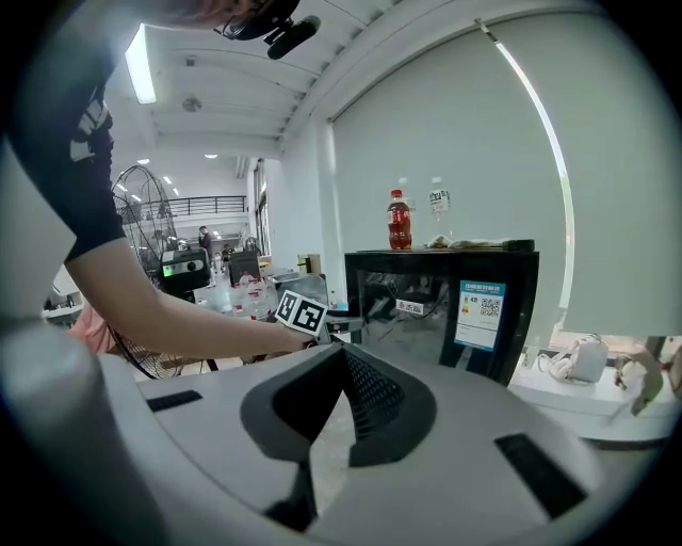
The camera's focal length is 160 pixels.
* **pixel of the red soda bottle:** <400, 221>
